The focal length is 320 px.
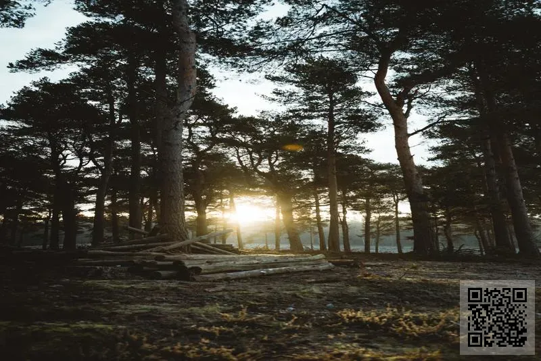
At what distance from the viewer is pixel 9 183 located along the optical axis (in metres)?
24.3

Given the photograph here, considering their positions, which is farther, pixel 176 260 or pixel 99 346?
pixel 176 260

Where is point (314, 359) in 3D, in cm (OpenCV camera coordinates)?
(33, 135, 243)

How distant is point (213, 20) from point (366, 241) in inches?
1041

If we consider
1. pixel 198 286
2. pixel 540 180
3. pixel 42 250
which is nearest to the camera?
pixel 198 286

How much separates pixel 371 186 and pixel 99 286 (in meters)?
26.9

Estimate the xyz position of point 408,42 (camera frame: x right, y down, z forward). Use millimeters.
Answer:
(5705, -5677, 13258)

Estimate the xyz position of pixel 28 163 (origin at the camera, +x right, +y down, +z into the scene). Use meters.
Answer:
(-17.81, -1.22, 23.67)

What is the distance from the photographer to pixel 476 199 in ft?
43.6

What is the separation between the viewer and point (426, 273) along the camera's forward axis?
297 inches

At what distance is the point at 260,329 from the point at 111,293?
2842mm

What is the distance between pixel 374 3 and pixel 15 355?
484 inches

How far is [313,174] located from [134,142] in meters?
14.4

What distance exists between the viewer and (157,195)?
83.8 ft

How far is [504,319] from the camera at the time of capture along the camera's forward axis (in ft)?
10.3

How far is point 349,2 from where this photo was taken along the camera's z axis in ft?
36.4

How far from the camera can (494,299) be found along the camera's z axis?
3.53 metres

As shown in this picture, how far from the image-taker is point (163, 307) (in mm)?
4059

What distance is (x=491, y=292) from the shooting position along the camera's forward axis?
3793mm

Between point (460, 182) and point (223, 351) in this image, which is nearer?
point (223, 351)

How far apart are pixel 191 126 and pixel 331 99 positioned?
949 centimetres

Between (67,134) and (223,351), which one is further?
(67,134)

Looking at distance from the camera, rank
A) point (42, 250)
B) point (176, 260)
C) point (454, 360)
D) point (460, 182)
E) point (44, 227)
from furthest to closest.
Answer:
point (44, 227)
point (460, 182)
point (42, 250)
point (176, 260)
point (454, 360)
